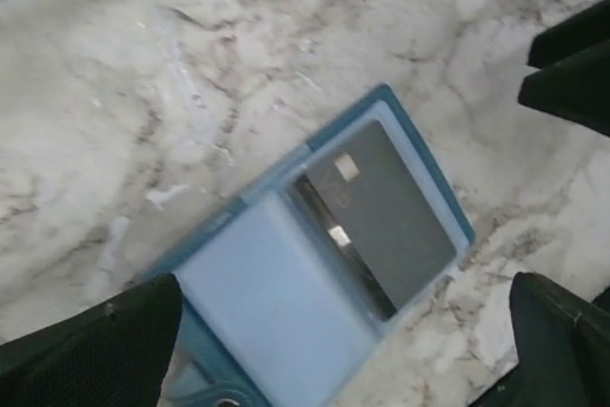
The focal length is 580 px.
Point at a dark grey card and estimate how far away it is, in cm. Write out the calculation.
Position in the image: (357, 189)
Opposite edges: (333, 151), (426, 284)
Size in pixels = √((426 − 333)² + (284 − 151)²) = 162 px
Physical size ≈ 8.4 cm
Distance = focal length × physical size / size in pixels = 580 × 8.4 / 162 = 30.1 cm
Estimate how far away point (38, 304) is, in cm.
21.6
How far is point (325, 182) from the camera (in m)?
0.27
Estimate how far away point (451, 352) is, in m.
0.33
